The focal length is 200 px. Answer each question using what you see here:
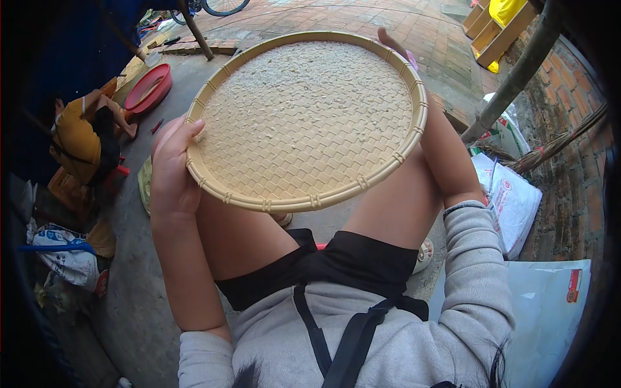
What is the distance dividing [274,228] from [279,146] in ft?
0.743

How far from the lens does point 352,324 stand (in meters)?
0.190

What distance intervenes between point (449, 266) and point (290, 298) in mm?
235

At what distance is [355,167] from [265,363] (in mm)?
225

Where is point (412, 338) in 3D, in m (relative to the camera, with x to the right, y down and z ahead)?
(0.103, 0.153, 0.148)

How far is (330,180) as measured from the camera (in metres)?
0.159

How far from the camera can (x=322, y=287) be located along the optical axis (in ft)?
0.989

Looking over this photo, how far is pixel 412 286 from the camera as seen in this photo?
61.0 cm

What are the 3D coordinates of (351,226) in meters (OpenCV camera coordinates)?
(0.075, 0.068, 0.400)

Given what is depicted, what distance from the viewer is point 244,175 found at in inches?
6.76

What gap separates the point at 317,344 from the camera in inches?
6.78

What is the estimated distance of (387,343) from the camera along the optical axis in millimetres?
149

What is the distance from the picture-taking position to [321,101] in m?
0.189

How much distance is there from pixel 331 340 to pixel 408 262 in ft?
0.774

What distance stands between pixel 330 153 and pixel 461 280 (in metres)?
0.219

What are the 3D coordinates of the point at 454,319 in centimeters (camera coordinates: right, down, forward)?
(15.0, 13.6, 14.1)

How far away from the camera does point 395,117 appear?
0.172 metres
